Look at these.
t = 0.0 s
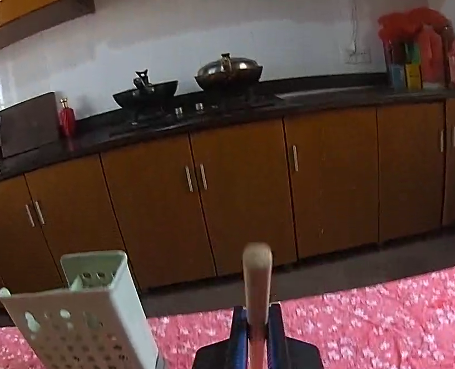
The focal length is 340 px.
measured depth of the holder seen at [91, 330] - 1 foot
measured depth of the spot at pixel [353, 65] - 6 feet
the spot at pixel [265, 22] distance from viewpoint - 6 feet
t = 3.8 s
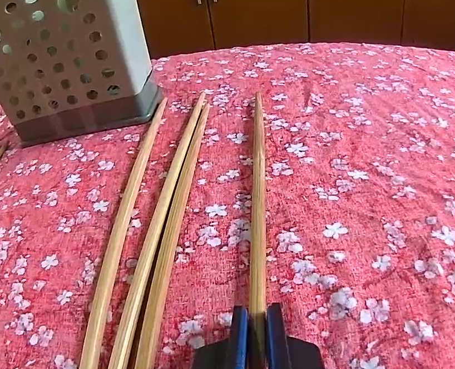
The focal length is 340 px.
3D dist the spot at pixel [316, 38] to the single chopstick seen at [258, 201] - 4 feet
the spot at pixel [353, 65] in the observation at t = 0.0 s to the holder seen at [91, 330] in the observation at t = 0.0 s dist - 6 feet
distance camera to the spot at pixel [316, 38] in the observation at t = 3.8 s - 4 feet
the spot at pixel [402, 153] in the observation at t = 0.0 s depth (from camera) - 5 feet
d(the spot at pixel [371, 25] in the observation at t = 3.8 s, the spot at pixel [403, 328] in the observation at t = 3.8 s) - 5 feet
